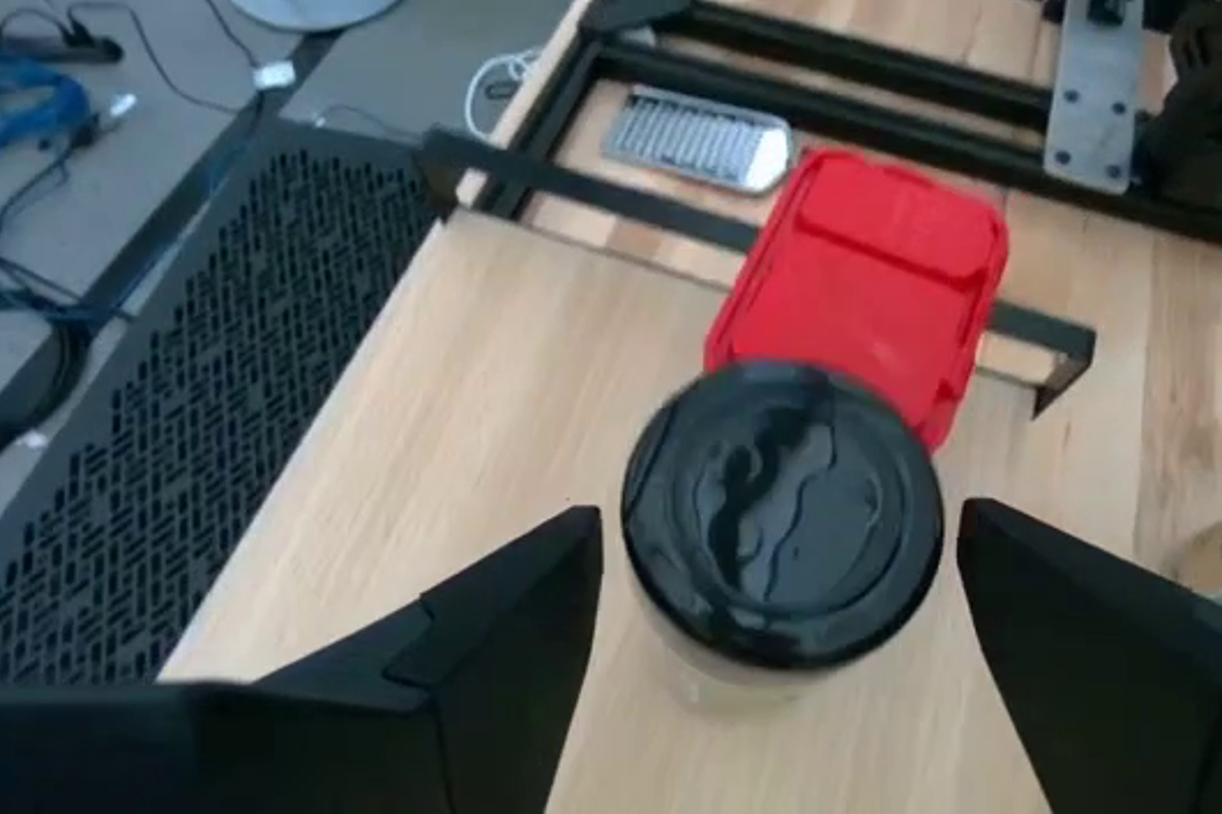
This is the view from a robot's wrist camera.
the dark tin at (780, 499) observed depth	10.1 centimetres.
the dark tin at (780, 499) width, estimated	4.4 centimetres.
